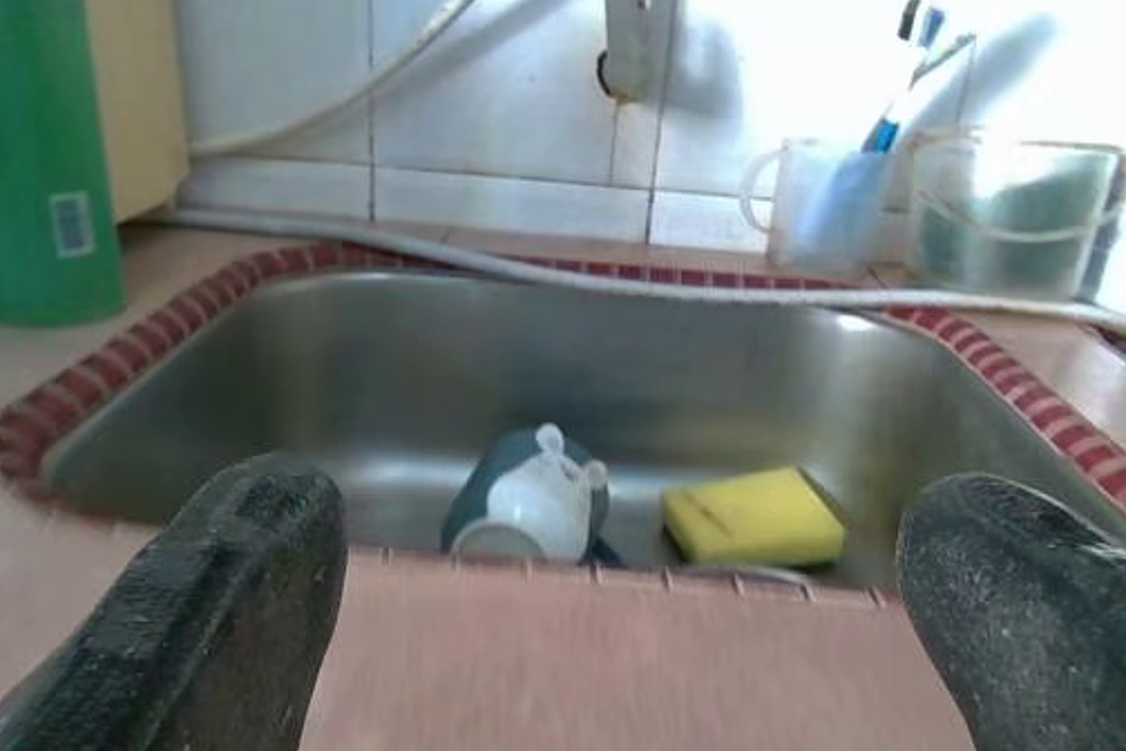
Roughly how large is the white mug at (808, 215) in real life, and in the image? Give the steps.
Real size ≈ 7.8 cm
Endpoints: (800, 269), (820, 138)
Size in pixels = √((820 − 800)² + (269 − 138)²) = 133 px
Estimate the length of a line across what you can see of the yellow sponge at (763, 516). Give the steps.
Real size ≈ 10.3 cm
Endpoints: (664, 516), (834, 516)
Size in pixels = 834 − 664 = 170 px
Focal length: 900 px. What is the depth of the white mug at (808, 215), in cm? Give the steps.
Depth = focal length × real size / size in pixels = 900 × 7.8 / 133 = 52.8 cm
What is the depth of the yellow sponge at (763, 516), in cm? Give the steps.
Depth = focal length × real size / size in pixels = 900 × 10.3 / 170 = 54.5 cm
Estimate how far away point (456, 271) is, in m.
0.553
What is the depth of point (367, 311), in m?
0.548
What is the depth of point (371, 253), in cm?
55.6
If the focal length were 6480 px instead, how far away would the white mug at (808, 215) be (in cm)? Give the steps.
Depth = focal length × real size / size in pixels = 6480 × 7.8 / 133 = 380.0 cm
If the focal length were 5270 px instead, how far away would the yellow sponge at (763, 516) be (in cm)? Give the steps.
Depth = focal length × real size / size in pixels = 5270 × 10.3 / 170 = 319.3 cm
